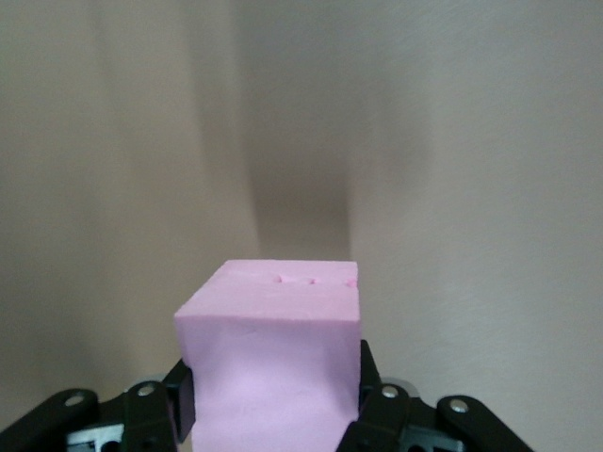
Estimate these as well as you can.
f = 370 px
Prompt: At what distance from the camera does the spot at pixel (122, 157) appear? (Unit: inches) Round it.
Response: 11 in

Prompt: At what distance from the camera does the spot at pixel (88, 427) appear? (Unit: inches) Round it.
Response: 4 in

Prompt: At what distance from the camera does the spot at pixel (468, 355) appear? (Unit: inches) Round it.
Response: 9 in

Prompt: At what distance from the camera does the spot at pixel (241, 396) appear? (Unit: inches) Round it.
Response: 5 in

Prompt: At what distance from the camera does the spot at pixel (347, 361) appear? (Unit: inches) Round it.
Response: 5 in

